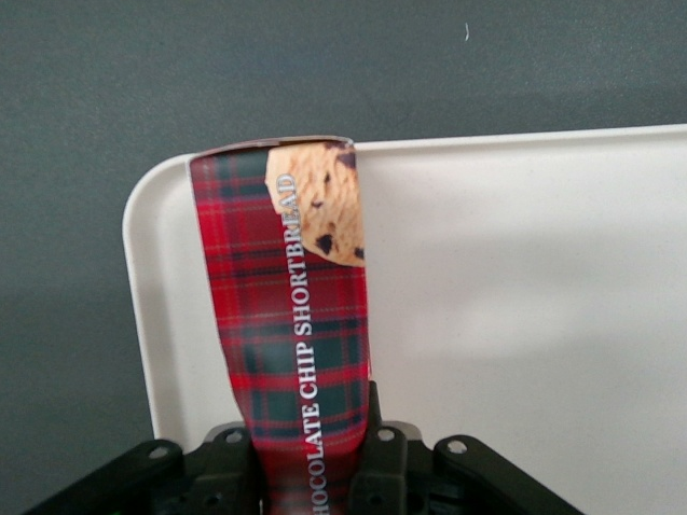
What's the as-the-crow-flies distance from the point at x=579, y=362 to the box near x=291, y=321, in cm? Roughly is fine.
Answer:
17
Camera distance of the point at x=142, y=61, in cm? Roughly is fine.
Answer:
18
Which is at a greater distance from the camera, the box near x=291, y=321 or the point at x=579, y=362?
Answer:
point at x=579, y=362
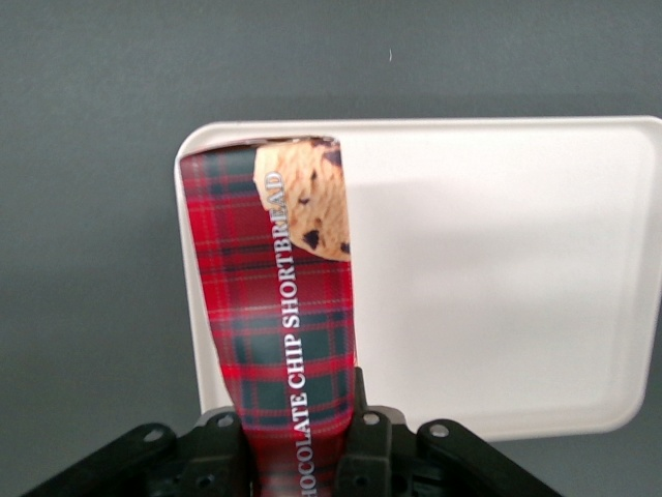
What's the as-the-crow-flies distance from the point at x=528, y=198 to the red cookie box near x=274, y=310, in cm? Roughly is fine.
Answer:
29
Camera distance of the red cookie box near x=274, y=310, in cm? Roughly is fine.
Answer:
10
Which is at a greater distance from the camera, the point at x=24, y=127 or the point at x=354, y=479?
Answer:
point at x=24, y=127
